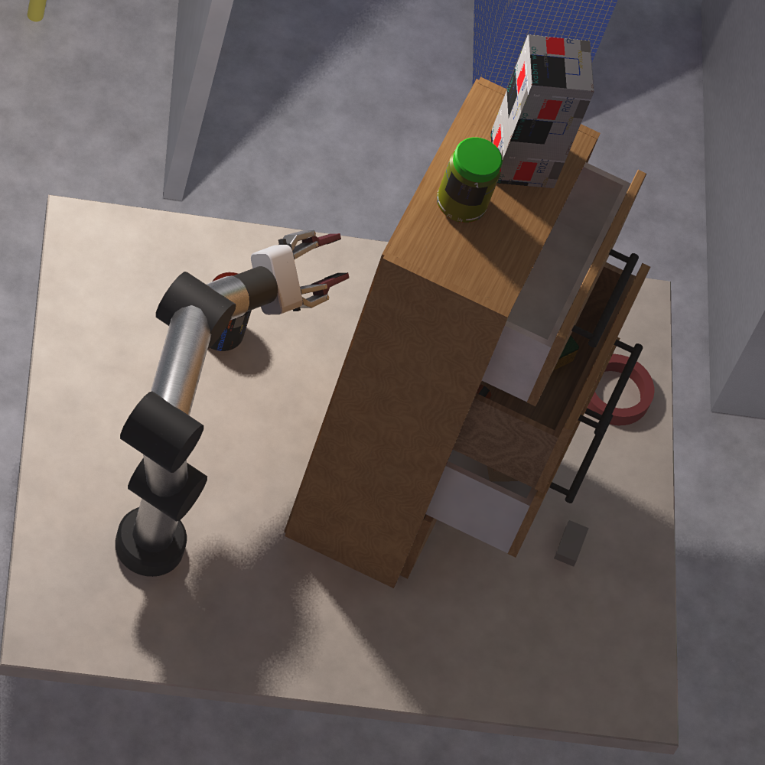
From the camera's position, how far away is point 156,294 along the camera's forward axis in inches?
186.82

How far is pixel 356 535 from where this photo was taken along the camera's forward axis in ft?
14.797

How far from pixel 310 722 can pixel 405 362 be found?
119.5 cm

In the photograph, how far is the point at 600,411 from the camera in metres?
4.765

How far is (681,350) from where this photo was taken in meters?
5.719

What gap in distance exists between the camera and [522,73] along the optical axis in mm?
3998

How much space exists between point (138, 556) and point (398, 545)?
341 mm

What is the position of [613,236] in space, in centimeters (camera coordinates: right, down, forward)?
(28.0, -17.6, 411.8)

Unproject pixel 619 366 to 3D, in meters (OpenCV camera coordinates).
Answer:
(0.335, -0.022, 4.819)

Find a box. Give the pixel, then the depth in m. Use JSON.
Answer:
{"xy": [543, 109], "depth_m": 3.985}

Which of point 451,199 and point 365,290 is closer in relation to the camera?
point 451,199

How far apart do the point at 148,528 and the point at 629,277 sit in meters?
0.734

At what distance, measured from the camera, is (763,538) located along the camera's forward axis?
18.221 ft

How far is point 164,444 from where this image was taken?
13.574ft

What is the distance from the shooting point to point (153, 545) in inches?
176.17

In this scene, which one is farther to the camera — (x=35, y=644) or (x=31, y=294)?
(x=31, y=294)

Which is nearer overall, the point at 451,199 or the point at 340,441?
the point at 451,199

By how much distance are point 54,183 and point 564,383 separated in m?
1.523
